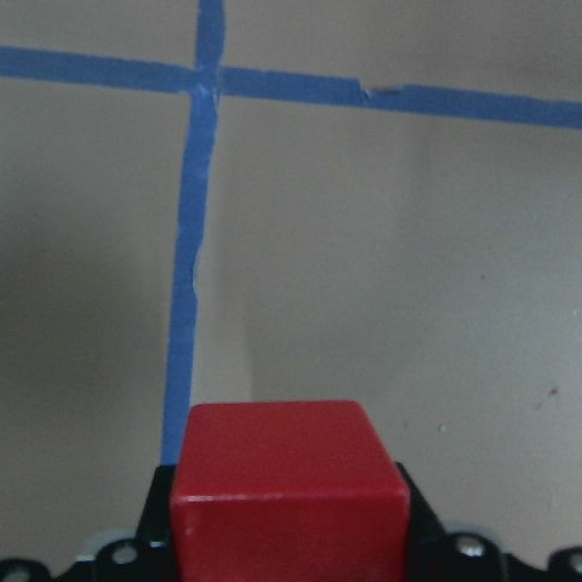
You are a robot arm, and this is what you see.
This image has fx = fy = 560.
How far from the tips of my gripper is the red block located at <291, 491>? 39 mm
